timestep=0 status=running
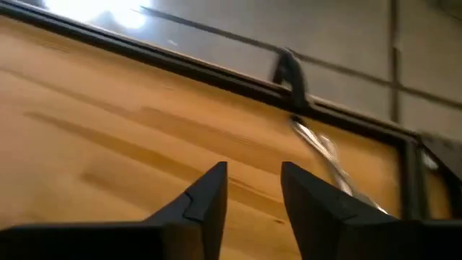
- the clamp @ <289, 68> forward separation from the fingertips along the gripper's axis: 22 cm
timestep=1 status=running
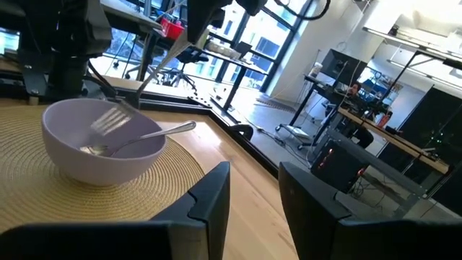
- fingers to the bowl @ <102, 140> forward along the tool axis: 24 cm
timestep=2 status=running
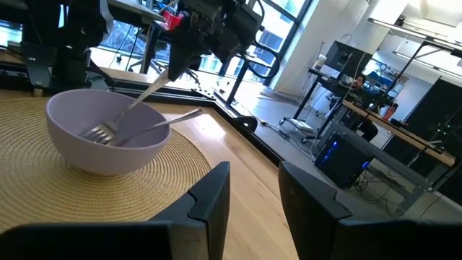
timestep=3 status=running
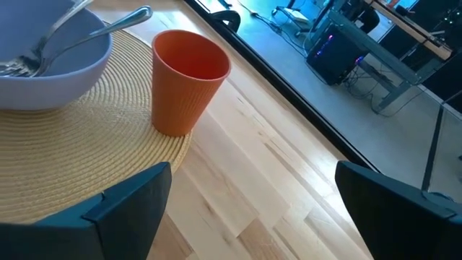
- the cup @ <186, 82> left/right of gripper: Left
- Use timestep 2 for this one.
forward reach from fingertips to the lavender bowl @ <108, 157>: 14 cm
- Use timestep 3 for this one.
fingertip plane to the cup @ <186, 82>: 12 cm
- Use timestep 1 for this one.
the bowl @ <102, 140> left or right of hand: Left
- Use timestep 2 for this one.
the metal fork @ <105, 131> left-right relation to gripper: Left
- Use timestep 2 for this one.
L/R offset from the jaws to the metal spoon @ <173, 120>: Left by 10 cm
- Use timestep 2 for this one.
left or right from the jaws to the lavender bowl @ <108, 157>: Left
